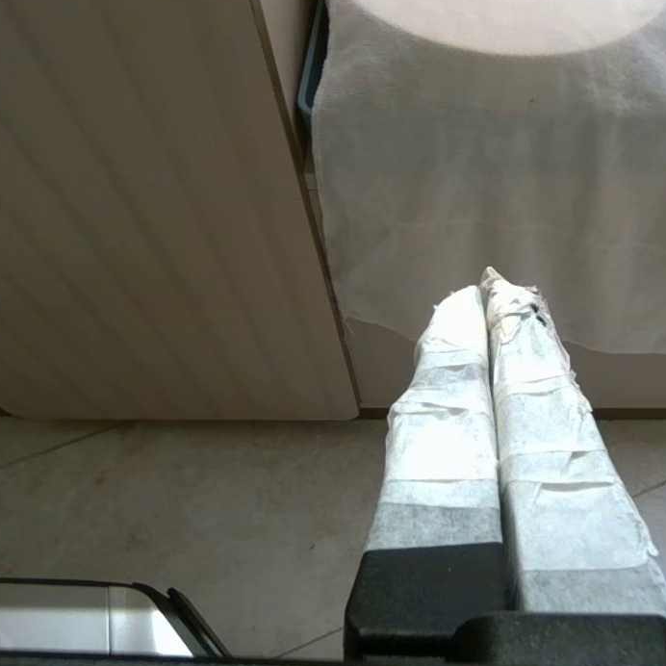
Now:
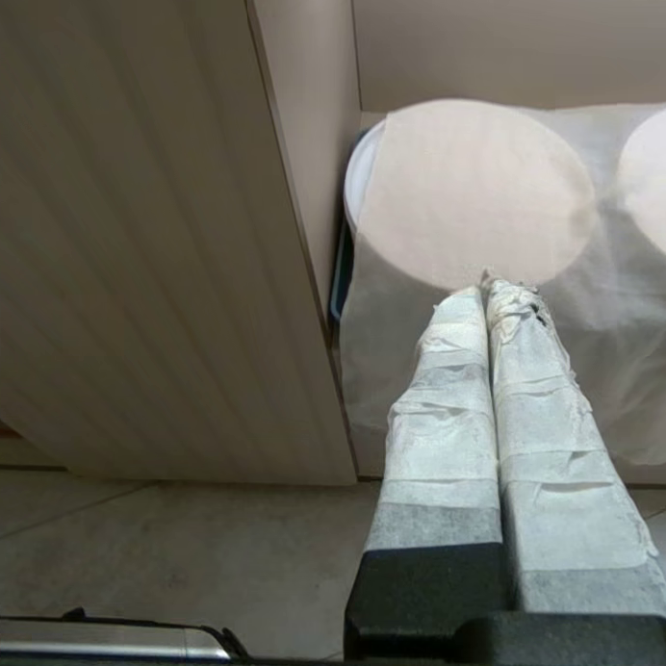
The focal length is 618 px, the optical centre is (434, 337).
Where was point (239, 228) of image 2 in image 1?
out of view
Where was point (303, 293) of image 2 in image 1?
[241, 27]
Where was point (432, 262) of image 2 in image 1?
[443, 19]
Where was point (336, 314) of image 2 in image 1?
[305, 107]
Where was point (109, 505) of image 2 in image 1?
[56, 454]
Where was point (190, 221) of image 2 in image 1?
out of view
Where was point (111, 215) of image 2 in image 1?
out of view
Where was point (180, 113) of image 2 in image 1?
out of view
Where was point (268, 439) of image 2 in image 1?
[235, 344]
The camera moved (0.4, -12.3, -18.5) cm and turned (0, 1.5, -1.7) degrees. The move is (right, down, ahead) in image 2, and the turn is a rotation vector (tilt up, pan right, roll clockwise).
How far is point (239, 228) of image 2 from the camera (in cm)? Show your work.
Match in image 1: out of view, so can't triangulate
Depth ≈ 41.8 cm
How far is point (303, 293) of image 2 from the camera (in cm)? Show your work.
Match in image 1: (241, 27)
Lens distortion: small
With the camera's turn undone = (241, 27) rotated by (0, -1.5, 1.7) degrees = (232, 19)
Disparity in y = 19 − 293 = -274 px
Pixels from centre = 19 − 337 = -318 px
Depth = (focal length × move down − pixels from centre × move ahead) ÷ disparity = (618 × (-12.3) − (-318) × (-18.5)) ÷ (-274) = (-7601.4 − 5883) ÷ (-274) = -13484.4 ÷ (-274) = 49.2 cm
